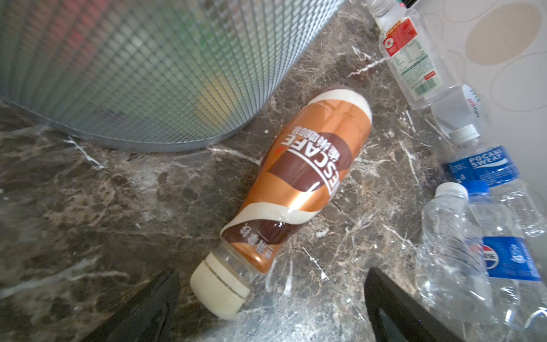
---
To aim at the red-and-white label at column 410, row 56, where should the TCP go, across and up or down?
right: 0.216m; up: 0.104m
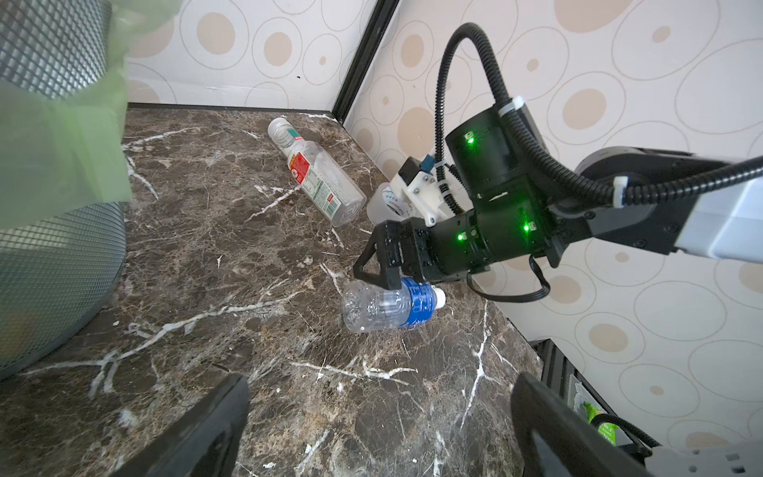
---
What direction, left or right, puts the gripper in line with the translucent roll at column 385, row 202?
right
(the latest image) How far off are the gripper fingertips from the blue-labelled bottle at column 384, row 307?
0.223m
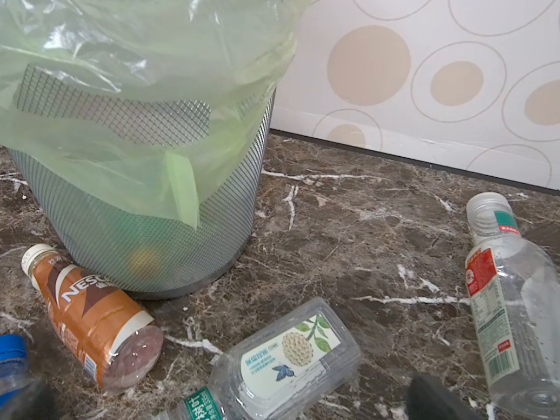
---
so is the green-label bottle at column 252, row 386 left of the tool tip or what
no
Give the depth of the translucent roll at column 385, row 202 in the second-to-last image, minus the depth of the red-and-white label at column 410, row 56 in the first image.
0.229m
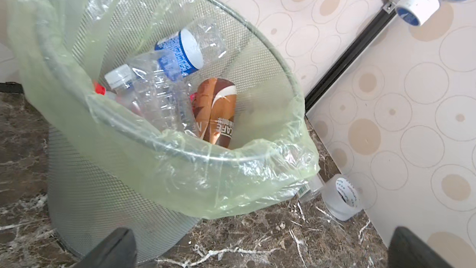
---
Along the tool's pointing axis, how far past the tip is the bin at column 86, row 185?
0.110m
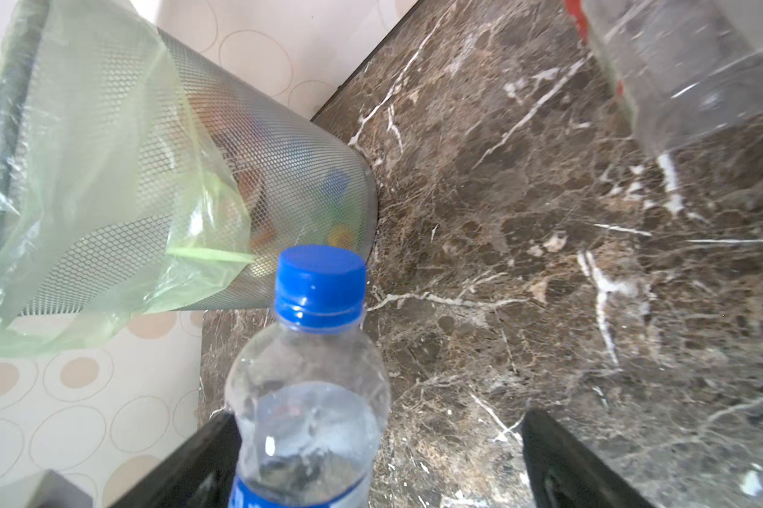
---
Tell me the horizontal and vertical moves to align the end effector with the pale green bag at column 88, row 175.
left: 0.156m; up: 0.050m
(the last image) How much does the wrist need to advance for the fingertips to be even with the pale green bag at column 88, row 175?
0.104m
